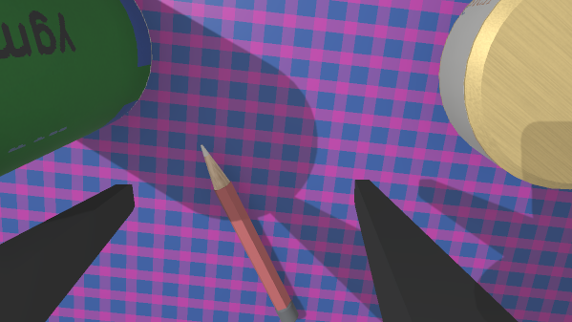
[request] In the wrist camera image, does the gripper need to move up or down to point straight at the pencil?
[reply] down
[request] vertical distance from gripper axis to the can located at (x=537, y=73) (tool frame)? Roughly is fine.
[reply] 4 cm up
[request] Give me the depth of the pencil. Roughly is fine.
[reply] roughly 17 cm
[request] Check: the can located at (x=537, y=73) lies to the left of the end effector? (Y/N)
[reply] N
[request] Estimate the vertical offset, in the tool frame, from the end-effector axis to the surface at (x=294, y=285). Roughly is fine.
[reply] 8 cm down
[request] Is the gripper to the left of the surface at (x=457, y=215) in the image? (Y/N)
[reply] Y
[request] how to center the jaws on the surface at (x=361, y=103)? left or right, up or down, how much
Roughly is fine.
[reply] 5 cm right and 2 cm up
